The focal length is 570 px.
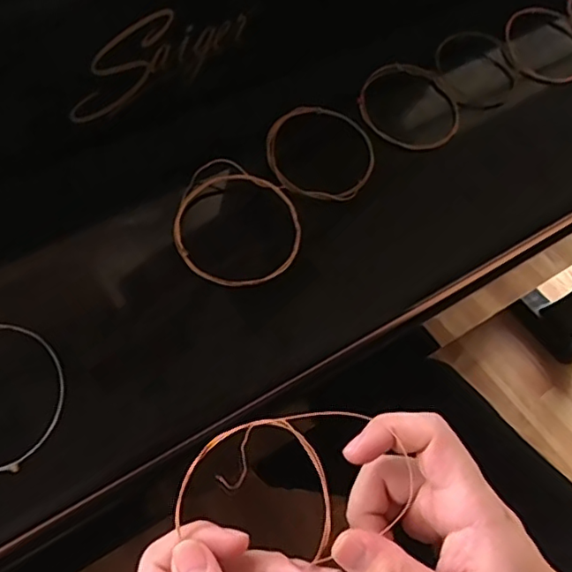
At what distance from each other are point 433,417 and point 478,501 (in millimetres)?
38

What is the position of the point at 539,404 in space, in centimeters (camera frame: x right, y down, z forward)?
(49.0, 22.9, 110.7)

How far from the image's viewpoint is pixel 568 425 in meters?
1.090

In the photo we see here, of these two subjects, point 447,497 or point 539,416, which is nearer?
point 447,497

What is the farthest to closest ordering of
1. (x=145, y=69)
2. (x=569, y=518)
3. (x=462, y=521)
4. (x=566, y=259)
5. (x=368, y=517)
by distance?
1. (x=566, y=259)
2. (x=569, y=518)
3. (x=145, y=69)
4. (x=368, y=517)
5. (x=462, y=521)

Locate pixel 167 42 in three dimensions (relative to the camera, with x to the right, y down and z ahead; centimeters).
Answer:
(-7.0, -14.4, 34.0)

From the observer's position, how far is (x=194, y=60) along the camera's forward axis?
35.7 cm

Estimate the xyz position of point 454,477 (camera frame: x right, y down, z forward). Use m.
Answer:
(0.070, 0.080, 0.239)

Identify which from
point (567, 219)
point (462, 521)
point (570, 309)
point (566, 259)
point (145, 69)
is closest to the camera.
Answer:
point (462, 521)

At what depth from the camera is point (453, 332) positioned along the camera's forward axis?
3.877 feet

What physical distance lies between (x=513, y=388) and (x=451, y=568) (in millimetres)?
966

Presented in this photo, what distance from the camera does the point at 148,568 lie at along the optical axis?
0.767ft

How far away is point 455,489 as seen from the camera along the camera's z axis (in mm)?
238

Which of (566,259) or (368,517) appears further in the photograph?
(566,259)

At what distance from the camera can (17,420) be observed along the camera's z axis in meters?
1.299

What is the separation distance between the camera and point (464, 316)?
1.195 meters

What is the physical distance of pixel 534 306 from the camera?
45.60 inches

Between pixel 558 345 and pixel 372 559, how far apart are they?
1039 mm

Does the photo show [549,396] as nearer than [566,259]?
Yes

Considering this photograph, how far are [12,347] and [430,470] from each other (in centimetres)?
126.7

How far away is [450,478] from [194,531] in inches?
4.29

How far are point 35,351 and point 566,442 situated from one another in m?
1.153

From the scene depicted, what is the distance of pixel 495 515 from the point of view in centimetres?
23.4
